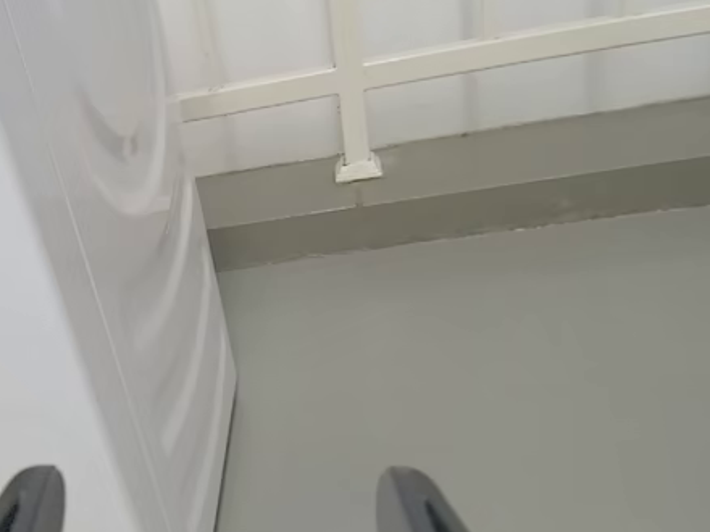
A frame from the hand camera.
From the lens, the white railing at (613,26) is about 1.24 m away.
The difference in camera distance, point (678,99) minus point (325,419), is 0.48 m.
Of point (504,37) and point (662,265), the one in front from the camera's view is point (662,265).
